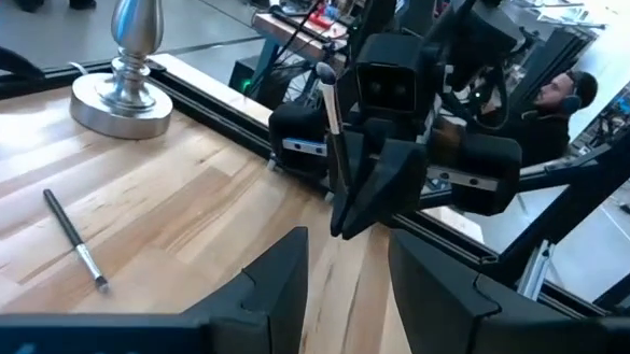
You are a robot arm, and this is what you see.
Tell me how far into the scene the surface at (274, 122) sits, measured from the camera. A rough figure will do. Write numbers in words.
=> twenty-nine centimetres
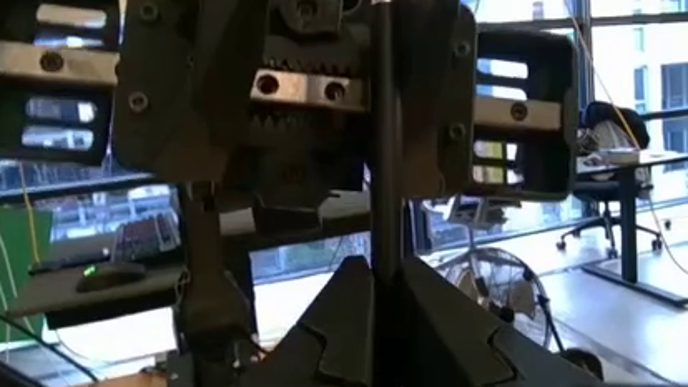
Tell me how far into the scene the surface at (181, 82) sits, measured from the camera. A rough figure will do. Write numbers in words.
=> fourteen centimetres
